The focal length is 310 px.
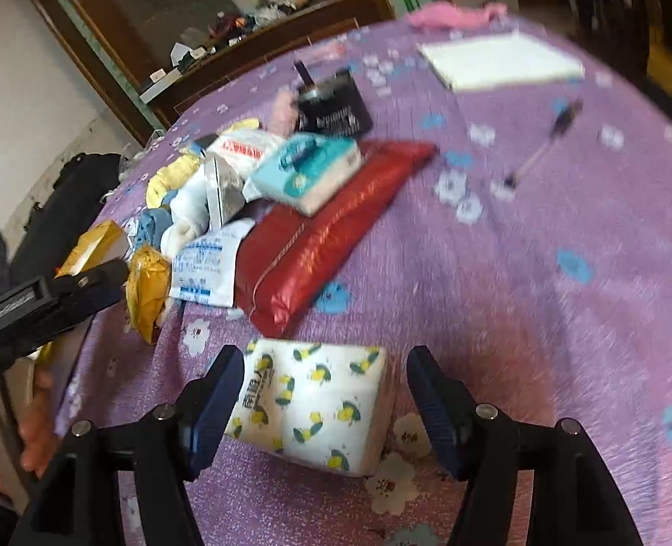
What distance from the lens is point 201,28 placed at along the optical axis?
1017 millimetres

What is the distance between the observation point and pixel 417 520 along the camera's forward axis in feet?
0.283

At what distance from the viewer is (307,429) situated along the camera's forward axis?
10.3 cm

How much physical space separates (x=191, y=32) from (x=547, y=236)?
1.653 meters

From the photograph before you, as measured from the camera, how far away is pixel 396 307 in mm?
145

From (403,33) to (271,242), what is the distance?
52.7 centimetres

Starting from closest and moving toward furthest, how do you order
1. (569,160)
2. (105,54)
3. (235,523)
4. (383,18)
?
1. (235,523)
2. (569,160)
3. (383,18)
4. (105,54)

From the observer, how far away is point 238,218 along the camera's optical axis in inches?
9.72

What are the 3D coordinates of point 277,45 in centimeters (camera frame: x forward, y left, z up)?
(95.9, 22.1, 89.4)

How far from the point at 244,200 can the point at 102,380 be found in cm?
20.8

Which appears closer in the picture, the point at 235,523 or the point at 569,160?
the point at 235,523

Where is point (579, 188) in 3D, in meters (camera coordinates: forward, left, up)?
(0.135, -0.145, 0.049)

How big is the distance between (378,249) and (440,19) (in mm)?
503

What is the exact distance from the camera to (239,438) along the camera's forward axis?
0.367 ft

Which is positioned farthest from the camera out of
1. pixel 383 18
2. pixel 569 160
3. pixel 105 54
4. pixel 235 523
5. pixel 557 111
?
pixel 105 54

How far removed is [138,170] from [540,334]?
71.1 cm

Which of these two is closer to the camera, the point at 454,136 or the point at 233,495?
the point at 233,495

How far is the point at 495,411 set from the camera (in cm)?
7.3

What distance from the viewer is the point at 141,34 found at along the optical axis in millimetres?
994

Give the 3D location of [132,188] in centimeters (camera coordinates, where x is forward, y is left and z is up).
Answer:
(48.6, 39.1, 16.2)

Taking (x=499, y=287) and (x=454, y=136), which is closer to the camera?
(x=499, y=287)

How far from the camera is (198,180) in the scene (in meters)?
0.256

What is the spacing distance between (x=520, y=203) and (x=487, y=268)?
0.049 meters
